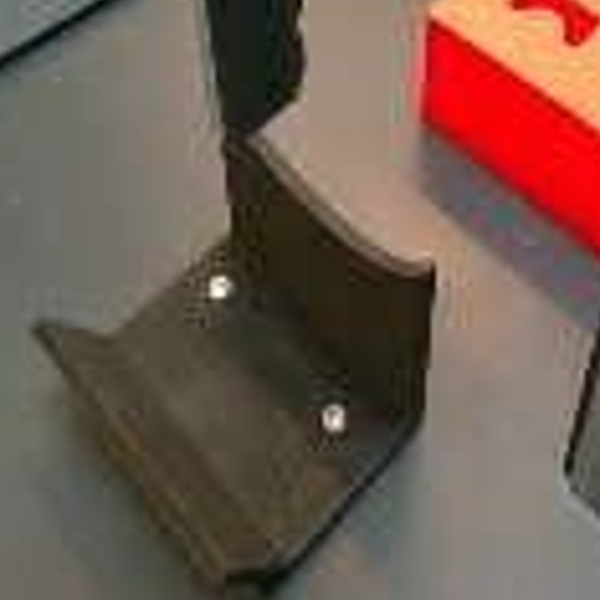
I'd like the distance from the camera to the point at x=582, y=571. The point at x=582, y=571 sits about 298mm away.
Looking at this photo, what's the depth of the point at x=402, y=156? It's about 422mm away.
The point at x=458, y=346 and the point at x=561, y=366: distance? They're about 46mm apart.
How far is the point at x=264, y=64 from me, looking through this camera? Approximately 171mm.
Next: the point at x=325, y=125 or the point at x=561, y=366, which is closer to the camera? I'd say the point at x=561, y=366.
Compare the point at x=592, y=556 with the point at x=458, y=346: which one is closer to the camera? Pretty sure it's the point at x=592, y=556.
